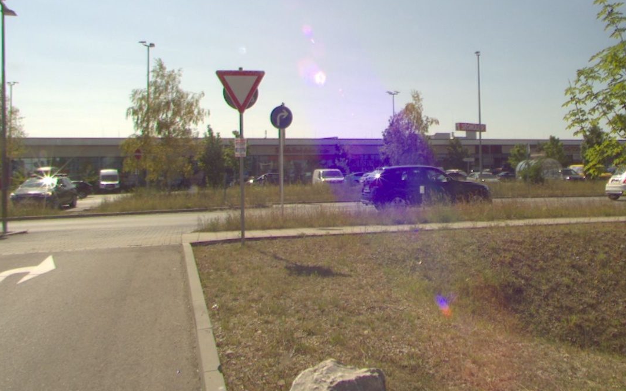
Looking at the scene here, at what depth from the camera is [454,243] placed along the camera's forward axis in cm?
1013

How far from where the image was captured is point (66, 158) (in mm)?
76085

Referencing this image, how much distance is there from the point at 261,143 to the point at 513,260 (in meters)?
70.1

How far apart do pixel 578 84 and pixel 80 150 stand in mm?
76229

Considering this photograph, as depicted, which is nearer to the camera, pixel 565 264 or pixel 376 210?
pixel 565 264

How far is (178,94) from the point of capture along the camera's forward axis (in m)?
36.0

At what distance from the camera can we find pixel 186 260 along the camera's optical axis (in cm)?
820

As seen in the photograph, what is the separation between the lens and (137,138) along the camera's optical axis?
34405 mm

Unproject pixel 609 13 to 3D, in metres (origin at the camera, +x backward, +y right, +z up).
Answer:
(-6.89, 3.78, 2.23)

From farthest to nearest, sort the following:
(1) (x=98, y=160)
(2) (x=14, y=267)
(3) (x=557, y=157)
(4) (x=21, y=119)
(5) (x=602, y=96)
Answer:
1. (1) (x=98, y=160)
2. (3) (x=557, y=157)
3. (4) (x=21, y=119)
4. (2) (x=14, y=267)
5. (5) (x=602, y=96)

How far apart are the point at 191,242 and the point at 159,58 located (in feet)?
88.9

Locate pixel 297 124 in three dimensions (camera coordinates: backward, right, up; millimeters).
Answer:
(-14973, -389, 1762)

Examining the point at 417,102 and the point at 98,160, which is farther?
the point at 98,160

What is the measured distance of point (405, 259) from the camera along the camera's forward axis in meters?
9.20

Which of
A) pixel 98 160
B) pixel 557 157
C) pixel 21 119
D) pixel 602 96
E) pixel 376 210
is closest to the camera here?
pixel 602 96

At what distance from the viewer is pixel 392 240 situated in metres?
10.3

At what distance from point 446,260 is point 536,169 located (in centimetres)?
3049

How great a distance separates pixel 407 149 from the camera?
3649 cm

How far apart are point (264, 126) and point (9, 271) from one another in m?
8.02

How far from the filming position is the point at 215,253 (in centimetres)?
959

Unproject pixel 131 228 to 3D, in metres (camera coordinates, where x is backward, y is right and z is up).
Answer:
(-16.21, -4.81, -0.82)

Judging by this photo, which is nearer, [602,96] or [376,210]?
[602,96]

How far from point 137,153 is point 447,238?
2599 centimetres
